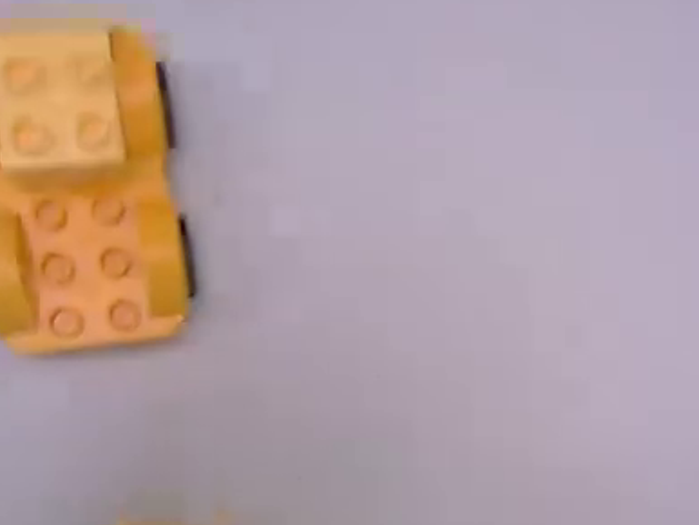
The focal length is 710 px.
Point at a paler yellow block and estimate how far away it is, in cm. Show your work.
Location: (58, 107)
Endpoints: (46, 24), (90, 347)
Size in the image = sqrt((90 - 46)^2 + (347 - 24)^2) = 326 px
Real size: about 8.8 cm
Distance from the camera = focal length * real size / size in the image = 710 * 8.8 / 326 = 19.2 cm
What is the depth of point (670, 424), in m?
0.278
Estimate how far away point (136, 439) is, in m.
0.228
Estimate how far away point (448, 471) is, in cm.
25.4
